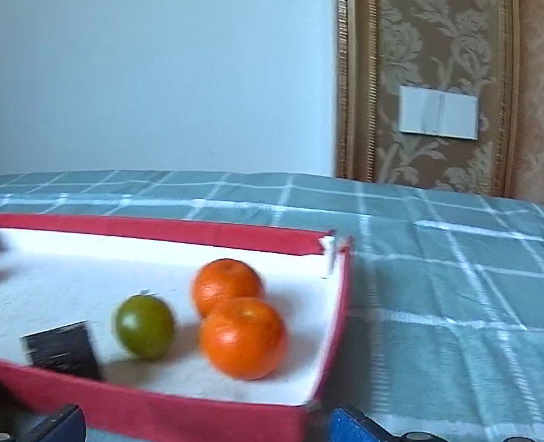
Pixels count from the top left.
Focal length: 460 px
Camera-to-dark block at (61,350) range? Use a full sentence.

The distance between the lens and the dark block at (61,350) is 19.2 cm.

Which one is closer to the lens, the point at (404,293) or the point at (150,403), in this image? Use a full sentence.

The point at (404,293) and the point at (150,403) differ in depth, and the closer of them is the point at (150,403).

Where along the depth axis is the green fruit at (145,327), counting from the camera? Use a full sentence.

The green fruit at (145,327) is at a depth of 23.1 cm.

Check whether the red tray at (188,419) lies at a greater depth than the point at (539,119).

no

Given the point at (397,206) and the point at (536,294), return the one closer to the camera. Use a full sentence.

Of the point at (397,206) and the point at (536,294), the lower depth value goes to the point at (536,294).

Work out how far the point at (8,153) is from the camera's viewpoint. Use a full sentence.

From the viewpoint of this photo, the point at (8,153) is 86.7 cm away.

